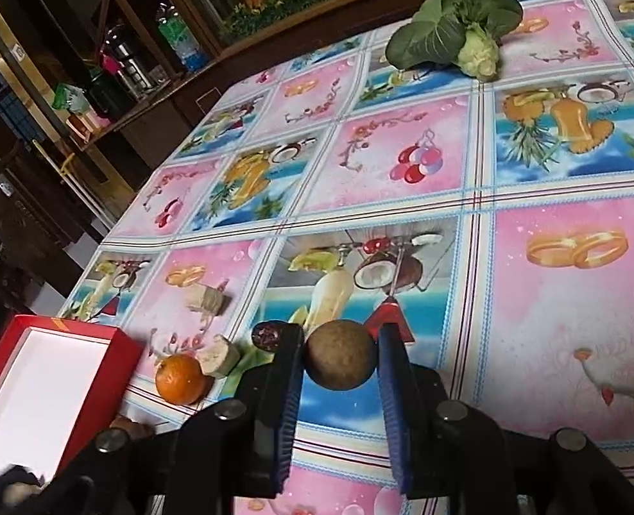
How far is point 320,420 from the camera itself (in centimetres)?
17.7

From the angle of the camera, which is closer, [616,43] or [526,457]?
[526,457]

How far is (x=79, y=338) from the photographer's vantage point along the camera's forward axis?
12.80 inches

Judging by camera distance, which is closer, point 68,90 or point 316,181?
point 316,181

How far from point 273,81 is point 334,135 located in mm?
248

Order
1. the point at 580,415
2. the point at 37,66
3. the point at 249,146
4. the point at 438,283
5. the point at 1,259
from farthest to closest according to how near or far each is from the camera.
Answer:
1. the point at 1,259
2. the point at 37,66
3. the point at 249,146
4. the point at 438,283
5. the point at 580,415

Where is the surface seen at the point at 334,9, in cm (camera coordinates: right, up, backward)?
(4.5, 77.4, -106.1)

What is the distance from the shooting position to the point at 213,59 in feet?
4.400

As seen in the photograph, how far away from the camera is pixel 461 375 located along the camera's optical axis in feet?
0.517

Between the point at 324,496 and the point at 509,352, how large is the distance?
10.2 cm

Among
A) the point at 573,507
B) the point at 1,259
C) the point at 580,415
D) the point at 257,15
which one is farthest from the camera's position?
the point at 1,259

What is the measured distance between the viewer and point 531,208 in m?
0.193

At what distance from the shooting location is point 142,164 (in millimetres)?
2105

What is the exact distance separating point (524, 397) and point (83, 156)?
2.336m

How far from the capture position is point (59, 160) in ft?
5.981

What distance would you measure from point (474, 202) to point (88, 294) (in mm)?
398

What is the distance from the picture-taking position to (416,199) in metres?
0.246

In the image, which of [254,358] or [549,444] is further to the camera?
[254,358]

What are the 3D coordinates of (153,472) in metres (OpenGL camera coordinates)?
(-0.034, -0.045, -0.068)

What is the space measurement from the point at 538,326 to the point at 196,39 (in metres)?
1.536

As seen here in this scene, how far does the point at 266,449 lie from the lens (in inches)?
2.85

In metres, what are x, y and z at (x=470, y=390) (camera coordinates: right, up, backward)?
(0.064, -0.057, -0.151)

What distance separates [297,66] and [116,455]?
1.844 ft
